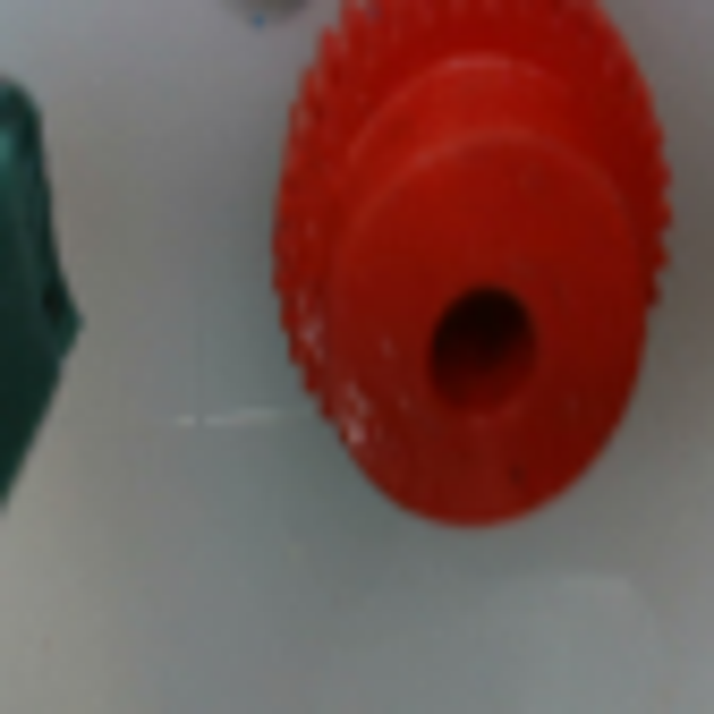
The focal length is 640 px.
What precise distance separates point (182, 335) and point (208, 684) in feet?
0.887

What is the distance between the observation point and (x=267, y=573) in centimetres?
39.7

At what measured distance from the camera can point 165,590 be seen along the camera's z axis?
414 mm

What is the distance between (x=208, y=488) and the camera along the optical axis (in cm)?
38.3

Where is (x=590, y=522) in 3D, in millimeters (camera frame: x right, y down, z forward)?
(142, 103, 377)

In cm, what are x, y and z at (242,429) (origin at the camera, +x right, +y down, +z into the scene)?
(-6.8, 4.2, 36.6)

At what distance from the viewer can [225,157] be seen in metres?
0.329

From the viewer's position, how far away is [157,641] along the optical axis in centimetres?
43.2

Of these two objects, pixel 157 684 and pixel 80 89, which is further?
pixel 157 684

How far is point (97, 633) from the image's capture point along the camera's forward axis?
0.437m

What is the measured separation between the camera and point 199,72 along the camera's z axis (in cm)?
31.3

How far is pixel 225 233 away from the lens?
33.6 cm

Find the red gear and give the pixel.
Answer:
(463,267)

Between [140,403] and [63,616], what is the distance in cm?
19.7

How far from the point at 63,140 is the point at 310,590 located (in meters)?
0.307

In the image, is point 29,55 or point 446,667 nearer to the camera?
point 29,55

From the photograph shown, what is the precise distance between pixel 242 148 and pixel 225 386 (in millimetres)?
132
